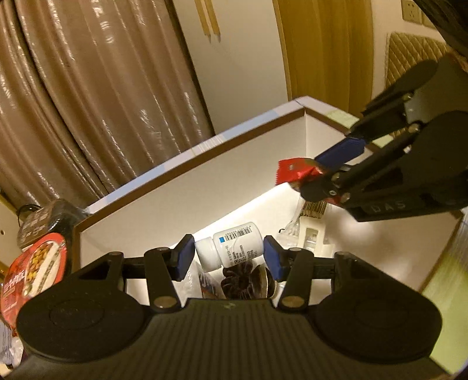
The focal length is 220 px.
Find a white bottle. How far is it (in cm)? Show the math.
Pixel: (237, 244)
Edge pixels: (198, 257), (262, 237)
Size in the image = sqrt((262 - 198)**2 + (257 - 237)**2) = 67 px
Actual size ~ 4.6 cm
Distance from the camera = focal length * actual size / size in the image = 220 * 4.6 / 67 = 15.1 cm
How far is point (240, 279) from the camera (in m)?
0.21
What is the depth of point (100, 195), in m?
1.26
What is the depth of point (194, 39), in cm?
87.8
